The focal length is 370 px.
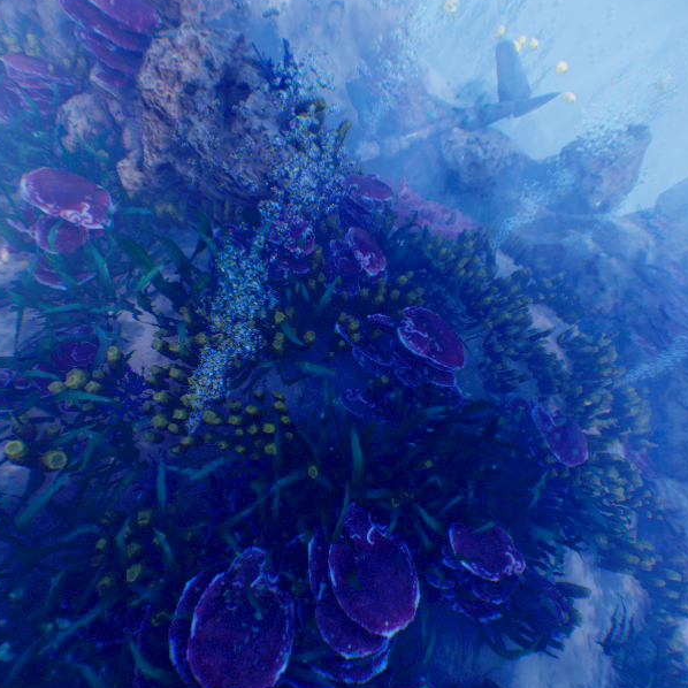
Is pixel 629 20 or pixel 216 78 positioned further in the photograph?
pixel 629 20

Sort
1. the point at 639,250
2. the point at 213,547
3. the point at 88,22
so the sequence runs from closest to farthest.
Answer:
the point at 213,547
the point at 88,22
the point at 639,250

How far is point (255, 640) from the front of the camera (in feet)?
10.7

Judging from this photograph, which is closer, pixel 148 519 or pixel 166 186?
pixel 148 519

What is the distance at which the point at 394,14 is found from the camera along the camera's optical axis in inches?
523

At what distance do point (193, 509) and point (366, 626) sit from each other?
7.41 ft

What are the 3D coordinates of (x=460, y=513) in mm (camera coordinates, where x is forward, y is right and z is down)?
(4271, 1383, 2004)

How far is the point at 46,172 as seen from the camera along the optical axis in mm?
4892

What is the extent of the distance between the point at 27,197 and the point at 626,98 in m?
54.2

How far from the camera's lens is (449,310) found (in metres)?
6.44

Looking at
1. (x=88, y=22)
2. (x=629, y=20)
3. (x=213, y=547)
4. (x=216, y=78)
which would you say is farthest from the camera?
(x=629, y=20)

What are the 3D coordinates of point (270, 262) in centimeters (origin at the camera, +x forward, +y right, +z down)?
(515, -100, -112)

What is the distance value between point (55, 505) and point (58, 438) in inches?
28.7

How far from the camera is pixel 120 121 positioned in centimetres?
569

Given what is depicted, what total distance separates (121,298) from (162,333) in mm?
1000

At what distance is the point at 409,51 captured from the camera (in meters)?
14.5

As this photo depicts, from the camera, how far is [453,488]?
4879mm

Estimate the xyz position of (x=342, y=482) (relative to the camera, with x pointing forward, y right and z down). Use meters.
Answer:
(4.17, -0.01, 1.59)

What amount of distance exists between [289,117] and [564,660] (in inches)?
354

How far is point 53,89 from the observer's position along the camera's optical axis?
5962mm

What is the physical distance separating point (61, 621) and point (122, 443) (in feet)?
5.58

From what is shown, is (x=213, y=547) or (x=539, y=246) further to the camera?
(x=539, y=246)

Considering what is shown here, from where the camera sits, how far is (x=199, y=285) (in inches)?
167
